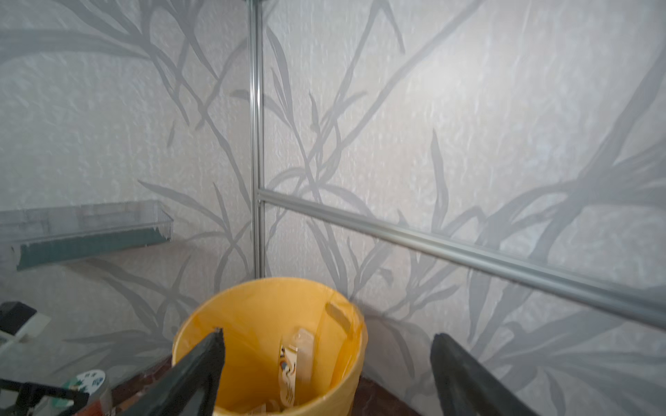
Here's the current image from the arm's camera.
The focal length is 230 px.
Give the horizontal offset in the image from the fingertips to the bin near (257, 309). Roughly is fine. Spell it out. Left: thirteen centimetres
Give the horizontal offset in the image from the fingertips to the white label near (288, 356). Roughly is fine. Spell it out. Left: six centimetres
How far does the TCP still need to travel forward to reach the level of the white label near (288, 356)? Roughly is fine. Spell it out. Twenty-two centimetres
